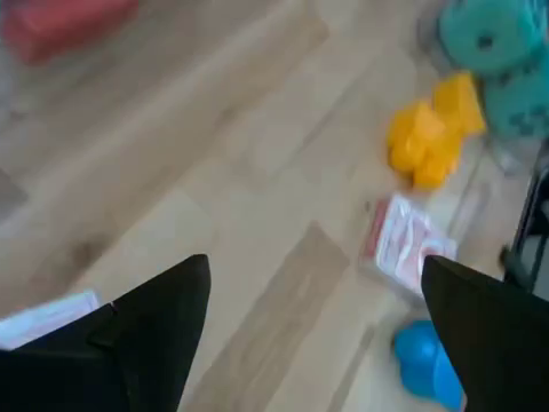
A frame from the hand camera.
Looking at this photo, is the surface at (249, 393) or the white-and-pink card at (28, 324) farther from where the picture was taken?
Probably the surface at (249, 393).
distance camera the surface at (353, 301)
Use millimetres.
Maybe 286 millimetres.
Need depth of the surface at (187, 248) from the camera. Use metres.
0.224 metres.
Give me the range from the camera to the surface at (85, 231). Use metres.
It's about 0.197 metres away.
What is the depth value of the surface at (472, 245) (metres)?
Its depth is about 0.386 metres.
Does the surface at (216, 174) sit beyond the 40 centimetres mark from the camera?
nope
